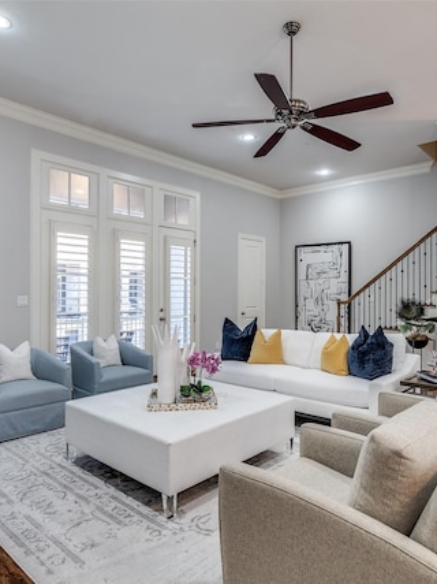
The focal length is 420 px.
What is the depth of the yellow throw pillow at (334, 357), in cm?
410.9
